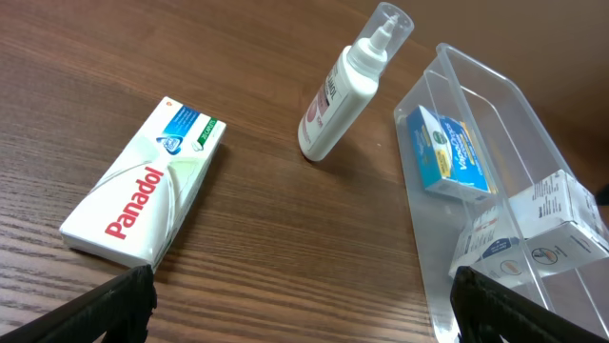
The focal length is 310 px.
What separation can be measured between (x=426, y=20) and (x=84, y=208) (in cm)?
61.7

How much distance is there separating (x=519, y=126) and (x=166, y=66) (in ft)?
1.29

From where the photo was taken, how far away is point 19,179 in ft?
0.61

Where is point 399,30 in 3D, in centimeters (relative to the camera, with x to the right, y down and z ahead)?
(6.6, -9.9, 21.6)

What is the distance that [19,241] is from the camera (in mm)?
169

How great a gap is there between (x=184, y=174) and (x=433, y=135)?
24.2 centimetres

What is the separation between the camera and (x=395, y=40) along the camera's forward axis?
0.22 m

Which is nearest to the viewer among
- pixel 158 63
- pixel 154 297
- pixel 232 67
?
pixel 154 297

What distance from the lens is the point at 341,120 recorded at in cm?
25.2

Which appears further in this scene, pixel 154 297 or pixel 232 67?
pixel 232 67

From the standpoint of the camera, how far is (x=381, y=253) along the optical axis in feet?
0.90

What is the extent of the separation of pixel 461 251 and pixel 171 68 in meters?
0.30

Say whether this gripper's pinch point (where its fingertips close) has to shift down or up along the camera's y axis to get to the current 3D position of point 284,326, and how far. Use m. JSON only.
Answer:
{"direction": "down", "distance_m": 0.069}

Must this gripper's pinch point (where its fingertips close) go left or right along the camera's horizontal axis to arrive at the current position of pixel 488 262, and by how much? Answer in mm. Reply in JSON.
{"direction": "right", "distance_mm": 134}

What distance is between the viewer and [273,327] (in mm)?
202

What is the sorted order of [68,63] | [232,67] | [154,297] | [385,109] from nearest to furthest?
[154,297]
[68,63]
[232,67]
[385,109]

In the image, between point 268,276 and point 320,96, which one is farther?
point 320,96

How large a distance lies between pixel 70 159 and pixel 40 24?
0.458 feet

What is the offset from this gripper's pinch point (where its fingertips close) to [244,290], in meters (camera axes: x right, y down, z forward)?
(-0.040, 0.045, 0.112)

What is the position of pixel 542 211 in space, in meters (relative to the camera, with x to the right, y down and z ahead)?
(0.188, 0.031, 0.242)

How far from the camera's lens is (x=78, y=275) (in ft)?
0.57

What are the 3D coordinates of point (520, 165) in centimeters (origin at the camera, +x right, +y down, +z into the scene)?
(24.2, -0.8, 34.5)

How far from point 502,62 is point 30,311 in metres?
0.79

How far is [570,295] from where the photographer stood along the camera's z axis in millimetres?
267

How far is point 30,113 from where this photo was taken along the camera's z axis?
0.691 ft

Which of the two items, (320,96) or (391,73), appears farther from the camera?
(391,73)

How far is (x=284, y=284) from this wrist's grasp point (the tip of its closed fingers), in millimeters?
136
